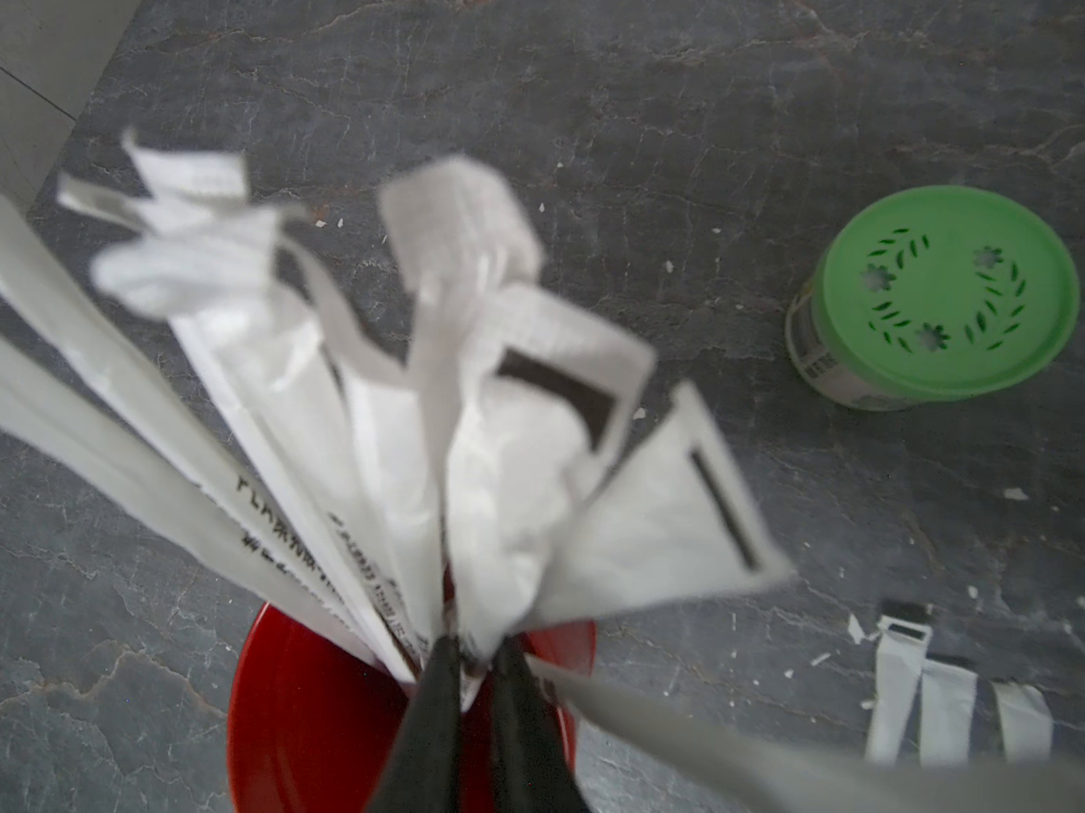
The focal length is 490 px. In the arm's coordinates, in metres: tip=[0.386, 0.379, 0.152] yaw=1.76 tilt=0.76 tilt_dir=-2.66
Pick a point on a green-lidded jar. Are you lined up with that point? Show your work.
Green-lidded jar: at (934, 311)
Where the gripper would land if lowered straight down: (484, 656)
Gap right in the picture ≈ 0.131 m
Gap up in the picture ≈ 0.087 m
Picture right, in the arm's axes = (cos(yaw), sin(yaw)) = (cos(1.76), sin(1.76)) = (-0.188, 0.982)
Picture up, in the arm's axes = (-sin(yaw), cos(yaw)) = (-0.982, -0.188)
Move = gap right * picture right + gap up * picture up = 0.131 * (-0.188, 0.982) + 0.087 * (-0.982, -0.188) = (-0.110, 0.112) m
Target = tip + move = (0.386, 0.379) + (-0.110, 0.112) = (0.276, 0.491) m
Distance to move = sqrt((-0.110)^2 + 0.112^2) = 0.157 m
Lined up (within 0.02 m)? 0.157 >= 0.02, so no
